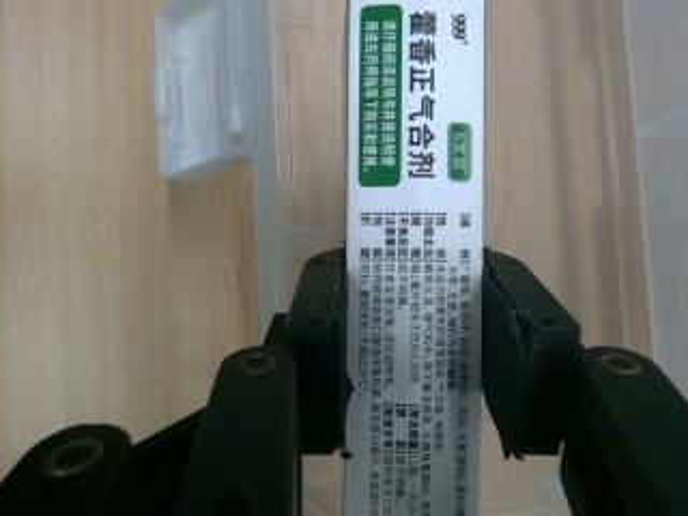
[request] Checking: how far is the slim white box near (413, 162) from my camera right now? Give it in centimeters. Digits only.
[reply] 9.4
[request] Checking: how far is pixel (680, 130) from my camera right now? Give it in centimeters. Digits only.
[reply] 25.8
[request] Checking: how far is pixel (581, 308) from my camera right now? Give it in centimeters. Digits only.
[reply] 24.9
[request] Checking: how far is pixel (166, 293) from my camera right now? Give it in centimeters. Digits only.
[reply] 23.7
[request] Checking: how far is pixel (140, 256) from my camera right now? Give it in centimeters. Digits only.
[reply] 23.8
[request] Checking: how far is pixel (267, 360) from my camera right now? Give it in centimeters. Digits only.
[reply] 7.2
